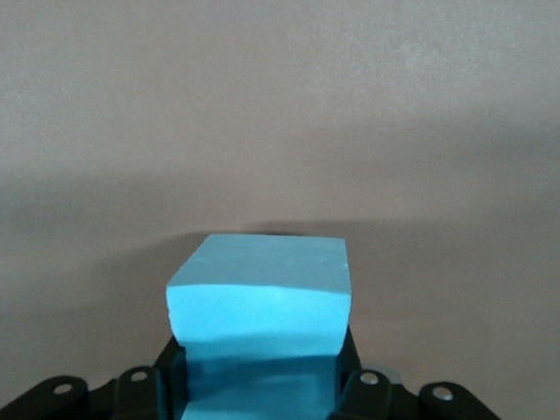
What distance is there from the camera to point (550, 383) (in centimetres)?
25.7

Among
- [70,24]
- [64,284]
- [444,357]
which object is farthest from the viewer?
[444,357]

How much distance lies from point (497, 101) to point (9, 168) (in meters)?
0.256

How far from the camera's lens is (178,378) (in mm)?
130

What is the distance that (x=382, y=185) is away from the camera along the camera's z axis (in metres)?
0.216

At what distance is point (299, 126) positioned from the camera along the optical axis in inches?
8.09

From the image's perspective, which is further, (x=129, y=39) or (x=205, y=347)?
(x=129, y=39)

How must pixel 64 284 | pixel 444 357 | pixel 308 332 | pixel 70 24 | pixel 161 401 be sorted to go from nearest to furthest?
1. pixel 161 401
2. pixel 308 332
3. pixel 70 24
4. pixel 64 284
5. pixel 444 357

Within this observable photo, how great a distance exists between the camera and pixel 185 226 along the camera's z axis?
21.1 centimetres

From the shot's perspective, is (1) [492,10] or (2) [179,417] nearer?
(2) [179,417]

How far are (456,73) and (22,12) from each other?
8.45 inches

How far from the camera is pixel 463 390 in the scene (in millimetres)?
108

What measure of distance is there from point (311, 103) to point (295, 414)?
5.61 inches

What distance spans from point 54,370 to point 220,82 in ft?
0.595

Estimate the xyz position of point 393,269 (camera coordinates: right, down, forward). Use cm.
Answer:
(6.6, 3.4, 22.8)

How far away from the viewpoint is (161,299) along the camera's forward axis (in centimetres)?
21.9

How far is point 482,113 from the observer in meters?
0.213

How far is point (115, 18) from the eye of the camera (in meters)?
0.186

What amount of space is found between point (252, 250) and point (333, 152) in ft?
0.255

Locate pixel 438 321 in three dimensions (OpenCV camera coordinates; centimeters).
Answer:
(9.7, 6.8, 23.9)

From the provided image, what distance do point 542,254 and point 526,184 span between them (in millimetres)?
47

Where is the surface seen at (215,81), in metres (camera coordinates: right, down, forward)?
(-0.032, -0.064, 0.197)
